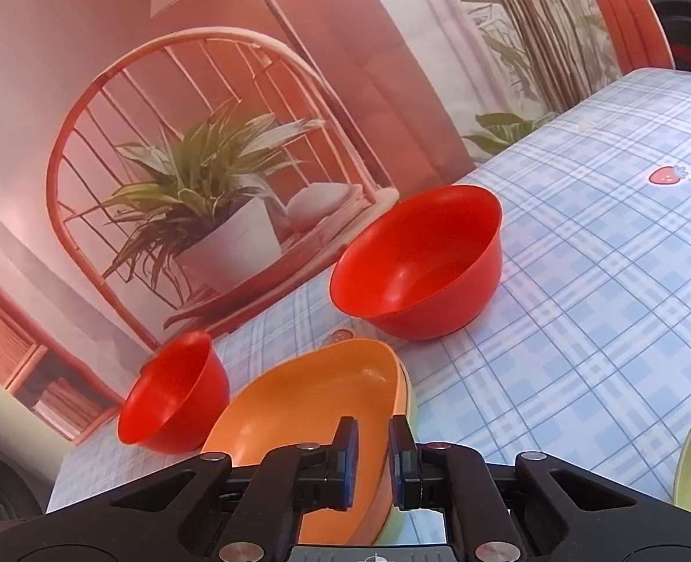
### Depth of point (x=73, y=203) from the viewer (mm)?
Close to 484 millimeters.

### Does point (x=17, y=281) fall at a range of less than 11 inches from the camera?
No.

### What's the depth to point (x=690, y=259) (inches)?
Close to 7.1 inches.

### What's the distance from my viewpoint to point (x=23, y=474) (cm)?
It's 101.4 centimeters away.

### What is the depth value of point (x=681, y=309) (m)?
About 0.167 meters.

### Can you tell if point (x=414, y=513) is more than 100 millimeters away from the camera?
Yes.

